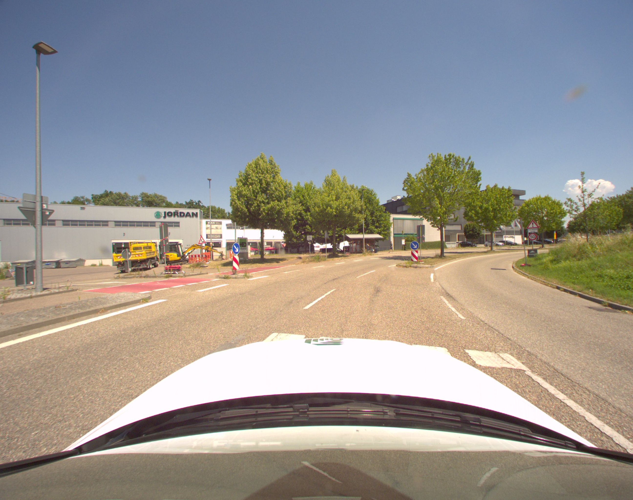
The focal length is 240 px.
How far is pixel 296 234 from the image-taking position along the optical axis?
3332 cm

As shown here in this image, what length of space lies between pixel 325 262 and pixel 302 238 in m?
14.5

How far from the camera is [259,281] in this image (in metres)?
10.6

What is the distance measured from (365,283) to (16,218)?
6220cm

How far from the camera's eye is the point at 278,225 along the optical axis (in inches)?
844

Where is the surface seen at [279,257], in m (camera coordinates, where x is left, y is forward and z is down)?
(5.05, 28.87, 1.12)

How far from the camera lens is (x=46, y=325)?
15.4 feet

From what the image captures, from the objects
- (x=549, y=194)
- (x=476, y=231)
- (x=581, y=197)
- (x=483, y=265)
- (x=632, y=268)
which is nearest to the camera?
(x=632, y=268)

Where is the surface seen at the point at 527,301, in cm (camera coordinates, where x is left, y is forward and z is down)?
(-590, 677, 148)

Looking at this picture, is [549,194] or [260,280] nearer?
[260,280]

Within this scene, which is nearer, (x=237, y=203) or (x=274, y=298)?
(x=274, y=298)

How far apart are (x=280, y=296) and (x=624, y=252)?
1432cm

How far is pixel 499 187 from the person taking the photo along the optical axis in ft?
101

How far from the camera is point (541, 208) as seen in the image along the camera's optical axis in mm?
35669

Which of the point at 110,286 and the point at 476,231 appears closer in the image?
the point at 110,286

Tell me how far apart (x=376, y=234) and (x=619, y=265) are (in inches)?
1062

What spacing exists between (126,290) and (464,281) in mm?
13368

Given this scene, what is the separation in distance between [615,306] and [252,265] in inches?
817

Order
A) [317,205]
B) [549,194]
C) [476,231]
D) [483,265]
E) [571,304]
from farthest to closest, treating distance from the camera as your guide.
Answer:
[476,231] → [549,194] → [317,205] → [483,265] → [571,304]

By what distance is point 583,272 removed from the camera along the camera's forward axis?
366 inches

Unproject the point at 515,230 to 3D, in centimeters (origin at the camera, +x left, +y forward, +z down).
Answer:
(-4431, 5387, -415)

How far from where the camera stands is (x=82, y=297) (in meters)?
7.26

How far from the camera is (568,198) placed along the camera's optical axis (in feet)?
41.5
